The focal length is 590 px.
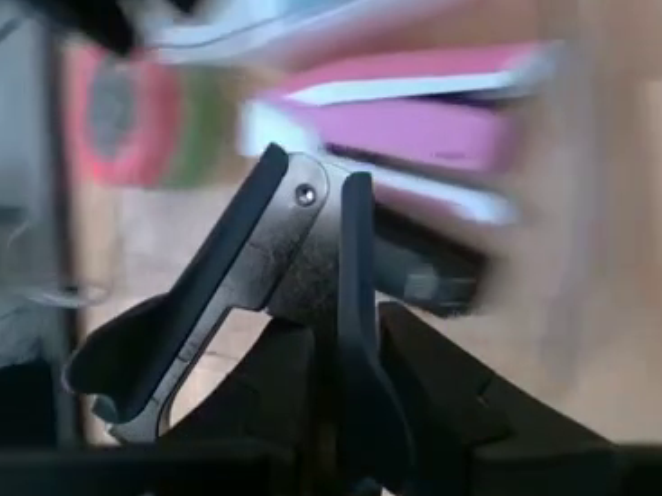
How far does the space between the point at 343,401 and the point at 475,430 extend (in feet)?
0.09

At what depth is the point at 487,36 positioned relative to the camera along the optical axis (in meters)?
0.28

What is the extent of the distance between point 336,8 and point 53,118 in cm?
42.2

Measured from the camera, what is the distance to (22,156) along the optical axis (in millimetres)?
2816

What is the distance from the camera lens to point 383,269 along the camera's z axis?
0.902ft

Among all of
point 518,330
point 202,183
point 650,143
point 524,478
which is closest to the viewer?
point 524,478

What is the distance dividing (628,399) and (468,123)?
0.440 ft

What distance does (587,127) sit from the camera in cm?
25.7

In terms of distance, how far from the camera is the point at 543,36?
267 mm

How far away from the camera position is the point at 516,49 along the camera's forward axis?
0.812ft

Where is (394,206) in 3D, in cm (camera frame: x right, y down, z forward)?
(3.2, -2.1, 30.3)

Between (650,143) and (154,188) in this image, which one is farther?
(154,188)

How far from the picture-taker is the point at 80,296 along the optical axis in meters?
0.55

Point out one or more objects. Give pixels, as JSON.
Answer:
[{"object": "metal stapler remover", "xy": [237, 309]}]

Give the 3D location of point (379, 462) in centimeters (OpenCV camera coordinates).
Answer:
(0.7, 3.0, 8.4)

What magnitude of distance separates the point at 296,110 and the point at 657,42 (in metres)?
0.17

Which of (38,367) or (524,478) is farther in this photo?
(38,367)

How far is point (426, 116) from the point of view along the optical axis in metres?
0.27
